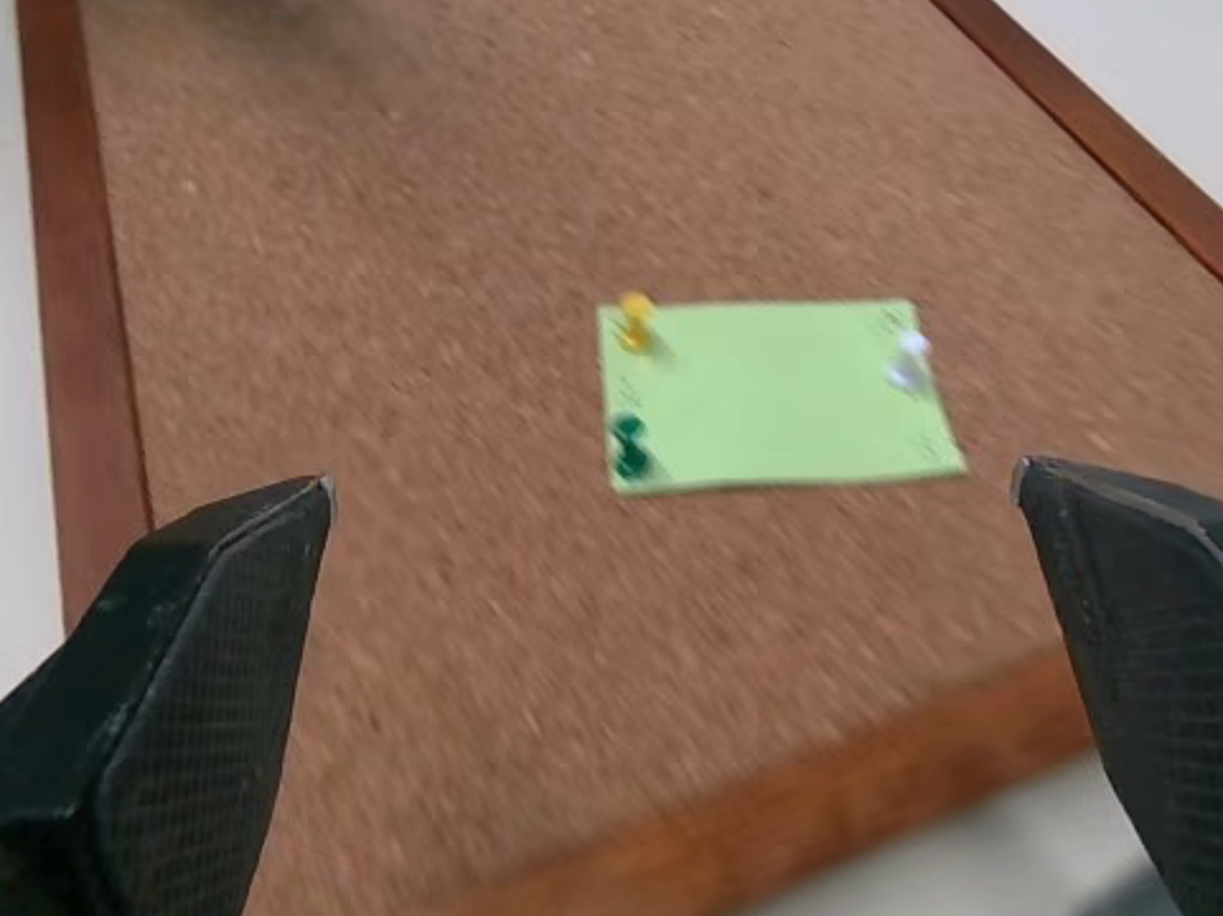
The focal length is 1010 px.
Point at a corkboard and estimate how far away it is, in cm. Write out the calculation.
Position in the image: (446, 92)
Endpoints: (135, 427), (1172, 172)
Size in the image = sqrt((1172 - 135)^2 + (427 - 172)^2) = 1068 px
Actual size: about 26.9 cm
Distance from the camera = focal length * actual size / size in the image = 1010 * 26.9 / 1068 = 25.4 cm
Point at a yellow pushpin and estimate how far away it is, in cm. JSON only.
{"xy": [636, 309], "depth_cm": 22.1}
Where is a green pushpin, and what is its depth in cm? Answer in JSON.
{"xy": [631, 461], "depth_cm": 20.9}
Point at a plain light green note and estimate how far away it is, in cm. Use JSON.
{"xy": [751, 395], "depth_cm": 22.1}
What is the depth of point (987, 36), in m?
0.30
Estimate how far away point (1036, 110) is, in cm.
28.6
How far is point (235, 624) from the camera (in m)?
0.08
